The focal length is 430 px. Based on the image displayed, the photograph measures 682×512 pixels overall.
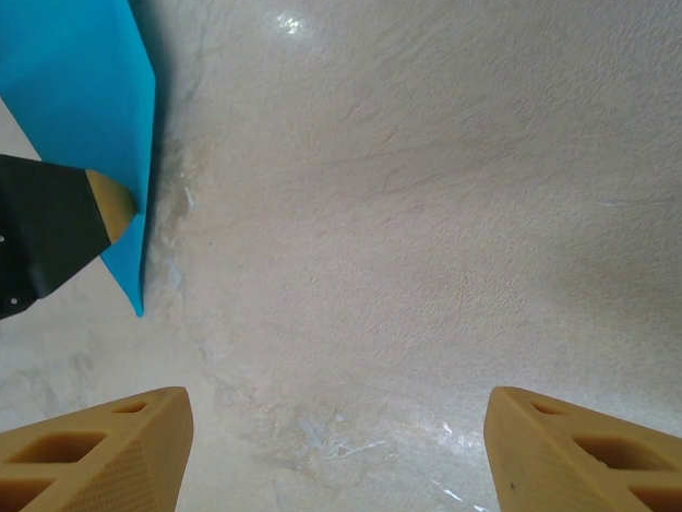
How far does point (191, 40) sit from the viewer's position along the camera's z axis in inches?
7.35

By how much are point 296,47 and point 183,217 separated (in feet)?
0.329

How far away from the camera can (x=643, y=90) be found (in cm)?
10.0

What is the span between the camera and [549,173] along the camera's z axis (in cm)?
11.4

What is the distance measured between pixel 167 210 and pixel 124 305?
0.261 ft

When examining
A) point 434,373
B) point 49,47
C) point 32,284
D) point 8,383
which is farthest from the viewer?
point 8,383

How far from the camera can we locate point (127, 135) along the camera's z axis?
225mm

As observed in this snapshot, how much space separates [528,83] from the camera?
0.113 metres

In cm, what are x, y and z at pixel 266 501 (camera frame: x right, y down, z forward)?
(-3.6, 11.8, 20.7)

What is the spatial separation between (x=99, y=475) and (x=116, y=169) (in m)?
0.212

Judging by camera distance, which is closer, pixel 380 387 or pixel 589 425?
pixel 589 425

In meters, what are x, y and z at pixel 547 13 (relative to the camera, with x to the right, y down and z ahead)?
(0.052, -0.062, 0.108)

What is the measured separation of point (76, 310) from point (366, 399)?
24.0 centimetres

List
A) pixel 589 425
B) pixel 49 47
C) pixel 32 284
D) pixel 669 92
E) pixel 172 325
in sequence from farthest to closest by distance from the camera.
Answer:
1. pixel 49 47
2. pixel 172 325
3. pixel 32 284
4. pixel 669 92
5. pixel 589 425

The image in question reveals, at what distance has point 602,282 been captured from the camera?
111mm

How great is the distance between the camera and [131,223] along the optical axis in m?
0.233

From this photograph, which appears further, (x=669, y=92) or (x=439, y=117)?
(x=439, y=117)

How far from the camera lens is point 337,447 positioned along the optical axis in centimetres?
17.4

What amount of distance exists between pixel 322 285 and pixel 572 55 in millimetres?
107

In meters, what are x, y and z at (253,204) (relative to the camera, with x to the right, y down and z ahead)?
(-0.037, -0.022, 0.180)

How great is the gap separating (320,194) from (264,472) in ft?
0.448

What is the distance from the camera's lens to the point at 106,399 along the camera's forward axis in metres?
0.294

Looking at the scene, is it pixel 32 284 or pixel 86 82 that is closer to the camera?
pixel 32 284
